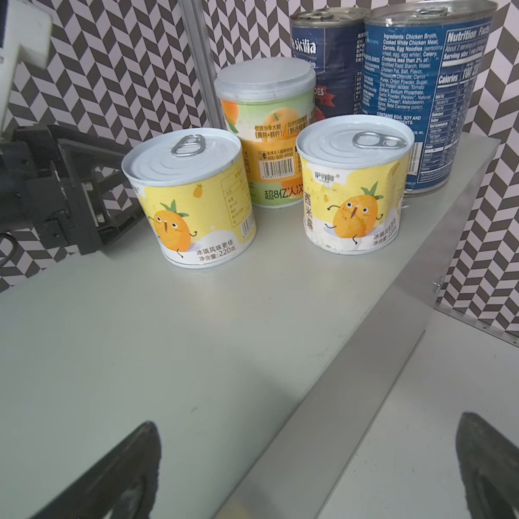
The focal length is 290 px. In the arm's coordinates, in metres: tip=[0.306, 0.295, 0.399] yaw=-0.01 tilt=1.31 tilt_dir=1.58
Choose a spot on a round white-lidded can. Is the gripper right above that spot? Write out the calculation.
Round white-lidded can: at (184, 170)
Spot straight below the gripper: (305, 479)
Offset right in the image ≈ -0.067 m
Offset up in the image ≈ 0.139 m
Image right, in the arm's axes = (cos(yaw), sin(yaw)) = (cos(-0.01), sin(-0.01)) = (1.000, -0.010)
Image up, in the arm's axes = (-sin(yaw), cos(yaw)) = (0.010, 1.000)
Move = offset right · image right + offset up · image up = -0.067 · (1.000, -0.010) + 0.139 · (0.010, 1.000) = (-0.066, 0.140) m
New position = tip + move = (0.306, 0.295) + (-0.066, 0.140) = (0.240, 0.435) m
Length of the move = √((-0.066)² + 0.140²) = 0.155 m
Lined up (within 0.02 m)? 0.155 ≥ 0.02, so no
